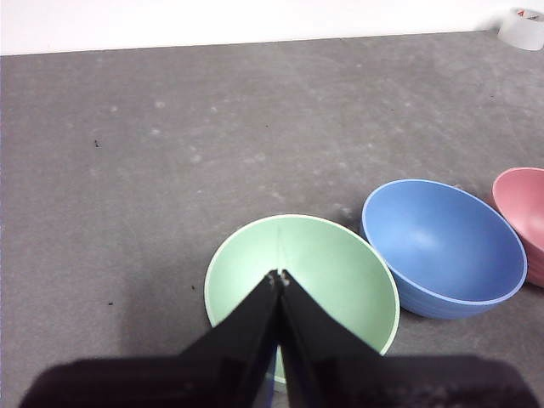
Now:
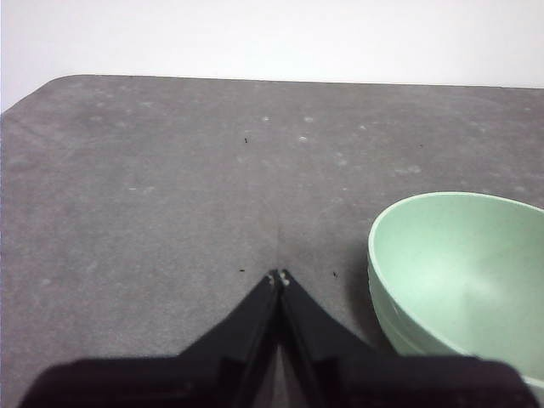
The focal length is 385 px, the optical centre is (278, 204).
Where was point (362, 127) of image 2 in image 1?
[213, 108]
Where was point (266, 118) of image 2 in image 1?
[114, 108]
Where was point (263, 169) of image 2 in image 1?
[118, 180]
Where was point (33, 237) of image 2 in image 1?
out of view
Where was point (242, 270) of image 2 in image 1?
[111, 304]
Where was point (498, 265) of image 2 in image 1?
[310, 262]
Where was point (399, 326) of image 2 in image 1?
hidden
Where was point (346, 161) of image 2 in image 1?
[199, 157]
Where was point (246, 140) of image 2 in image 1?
[96, 143]
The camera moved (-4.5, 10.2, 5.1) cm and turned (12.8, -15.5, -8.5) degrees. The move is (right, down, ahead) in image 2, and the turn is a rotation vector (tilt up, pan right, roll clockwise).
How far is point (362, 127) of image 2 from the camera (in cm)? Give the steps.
Same point in image 1: (213, 108)
Lens distortion: small
With the camera's turn undone = (213, 108) rotated by (-12.8, 15.5, 8.5) degrees = (326, 196)
Disparity in y = 196 − 127 = 69 px
Pixels from centre = 196 − 204 = -8 px
Depth = (focal length × move down − pixels from centre × move ahead) / disparity = (385 × 10.2 − (-8) × 5.1) / 69 = (3927 − (-40.8)) / 69 = 3967.8 / 69 = 57.5 cm
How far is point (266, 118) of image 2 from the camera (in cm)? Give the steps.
Same point in image 1: (114, 108)
Lens distortion: small
With the camera's turn undone = (114, 108) rotated by (-12.8, 15.5, 8.5) degrees = (238, 186)
Disparity in y = 186 − 118 = 68 px
Pixels from centre = 186 − 204 = -18 px
Depth = (focal length × move down − pixels from centre × move ahead) / disparity = (385 × 10.2 − (-18) × 5.1) / 68 = (3927 − (-91.8)) / 68 = 4018.8 / 68 = 59.1 cm
